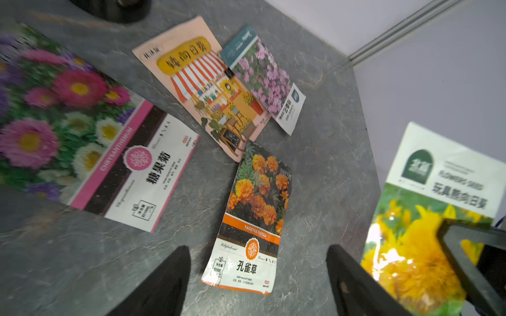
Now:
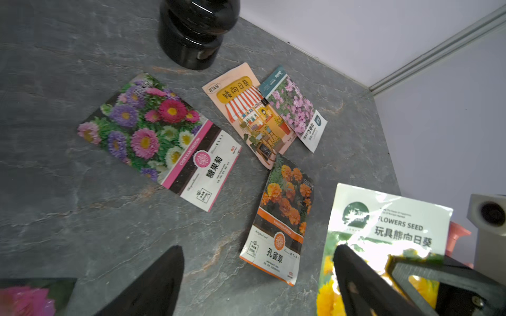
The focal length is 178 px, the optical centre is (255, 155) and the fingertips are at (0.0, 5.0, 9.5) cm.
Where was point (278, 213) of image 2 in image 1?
[250, 215]
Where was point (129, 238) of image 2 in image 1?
[13, 298]
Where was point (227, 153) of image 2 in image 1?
[177, 146]
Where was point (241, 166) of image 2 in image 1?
[199, 161]
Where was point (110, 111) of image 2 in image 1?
out of view
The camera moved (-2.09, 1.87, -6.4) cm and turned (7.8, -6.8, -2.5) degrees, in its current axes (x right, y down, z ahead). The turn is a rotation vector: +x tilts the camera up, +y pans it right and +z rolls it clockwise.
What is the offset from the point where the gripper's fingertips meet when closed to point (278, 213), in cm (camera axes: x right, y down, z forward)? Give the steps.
Match in image 1: (250, 215)
Lens distortion: small
With the camera's turn undone = (250, 215) rotated by (-7.8, 6.8, 2.5) degrees = (268, 244)
Parallax in y = 244 − 213 = 31 px
Pixels from centre = 244 − 155 = 89 px
Depth = (focal length × move down − pixels from centre × move ahead) / parallax = (178 × 1.87 − 89 × (-6.4)) / 31 = (332.86 − (-569.6)) / 31 = 902.46 / 31 = 29.1 cm
Right of the camera ≈ 3.9 cm
Down from the camera ≈ 8.8 cm
From the fingertips = (right, down, depth) − fingertips = (3.9, 8.8, 29.1) − (0.0, 5.0, 9.5) = (3.9, 3.8, 19.6) cm
Would closing now pinch that exact spot? no
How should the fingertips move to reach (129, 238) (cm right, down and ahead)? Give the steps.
Match in image 1: (13, 298)
Lens distortion: small
With the camera's turn undone = (13, 298) rotated by (-7.8, 6.8, 2.5) degrees = (37, 306)
Parallax in x = 37 − 129 = -92 px
Pixels from centre = 37 − 255 = -218 px
Depth = (focal length × move right − pixels from centre × move ahead) / parallax = (178 × (-2.09) − (-218) × (-6.4)) / (-92) = (-372.02 − 1395.2) / (-92) = -1767.22 / (-92) = 19.2 cm
Right of the camera ≈ -13.7 cm
Down from the camera ≈ 8.4 cm
From the fingertips = (right, down, depth) − fingertips = (-13.7, 8.4, 19.2) − (0.0, 5.0, 9.5) = (-13.7, 3.4, 9.7) cm
Would closing now pinch that exact spot? no
